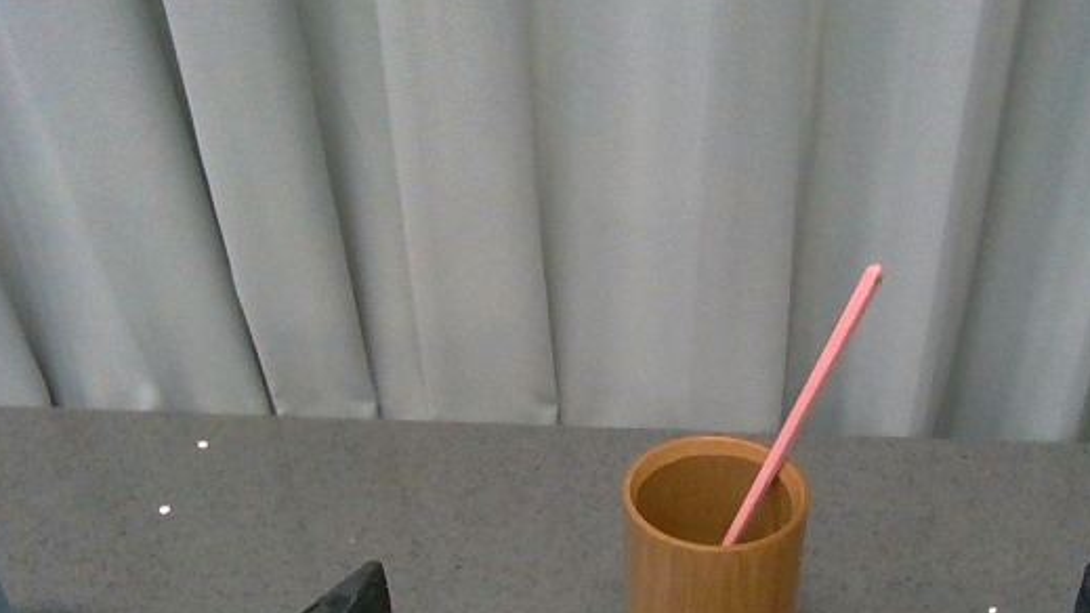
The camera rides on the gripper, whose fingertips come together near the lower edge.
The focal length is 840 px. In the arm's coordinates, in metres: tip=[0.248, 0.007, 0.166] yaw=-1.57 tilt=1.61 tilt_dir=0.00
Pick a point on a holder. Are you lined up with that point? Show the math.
Holder: pixel (713, 597)
Spot straight below the gripper: below the picture
Offset right in the picture ≈ 0.013 m
Offset up in the picture ≈ 0.188 m
Picture right, in the arm's axes = (cos(yaw), sin(yaw)) = (cos(-1.57), sin(-1.57)) = (0.001, -1.000)
Picture up, in the arm's axes = (-sin(yaw), cos(yaw)) = (1.000, 0.001)
Move = offset right * picture right + offset up * picture up = 0.013 * (0.001, -1.000) + 0.188 * (1.000, 0.001) = (0.188, -0.013) m
New position = tip + move = (0.248, 0.007) + (0.188, -0.013) = (0.436, -0.006) m
Length of the move = sqrt(0.188^2 + (-0.013)^2) = 0.188 m
Lined up (within 0.02 m)? 0.188 >= 0.02, so no
